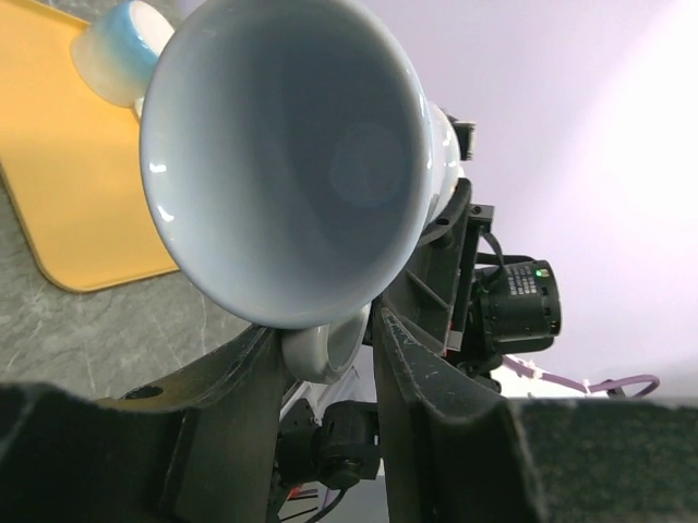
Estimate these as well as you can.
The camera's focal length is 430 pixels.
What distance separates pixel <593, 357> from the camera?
roughly 0.704 m
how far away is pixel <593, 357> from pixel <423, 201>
roughly 0.748 m
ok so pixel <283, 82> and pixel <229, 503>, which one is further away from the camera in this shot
pixel <283, 82>
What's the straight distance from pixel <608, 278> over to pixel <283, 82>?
roughly 0.696 m
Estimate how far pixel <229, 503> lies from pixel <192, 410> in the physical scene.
roughly 0.030 m
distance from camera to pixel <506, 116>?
roughly 0.638 m
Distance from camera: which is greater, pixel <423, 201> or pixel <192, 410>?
pixel <423, 201>
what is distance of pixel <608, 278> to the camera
roughly 0.664 m
